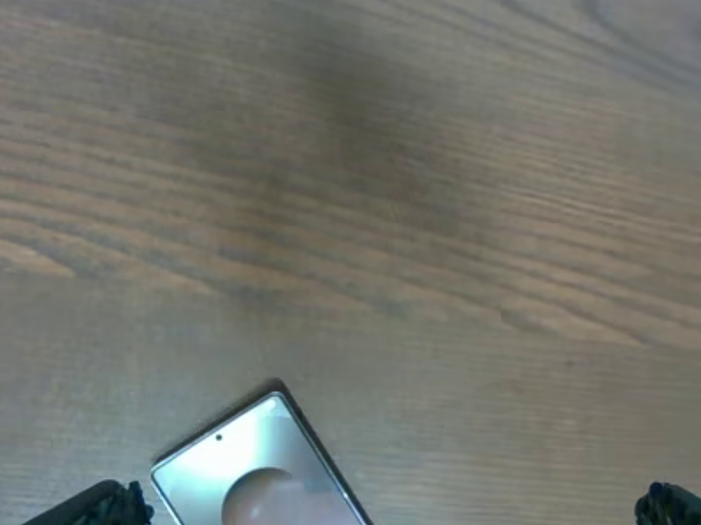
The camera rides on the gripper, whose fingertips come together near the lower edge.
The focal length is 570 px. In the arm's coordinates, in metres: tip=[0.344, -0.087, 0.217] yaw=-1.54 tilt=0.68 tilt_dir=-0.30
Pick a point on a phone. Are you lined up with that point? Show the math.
Phone: pixel (260, 501)
Spot straight below the gripper: (283, 450)
Gap right in the image ≈ -0.011 m
Gap up in the image ≈ -0.027 m
Image right, in the arm's axes = (cos(yaw), sin(yaw)) = (cos(-1.54), sin(-1.54)) = (0.031, -1.000)
Image up, in the arm's axes = (-sin(yaw), cos(yaw)) = (1.000, 0.031)
Move = gap right * image right + gap up * image up = -0.011 * (0.031, -1.000) + (-0.027) * (1.000, 0.031) = (-0.027, 0.010) m
Target = tip + move = (0.344, -0.087) + (-0.027, 0.010) = (0.317, -0.077) m
Length of the move = sqrt((-0.027)^2 + 0.010^2) = 0.029 m
Lined up (within 0.02 m)? 0.029 >= 0.02, so no
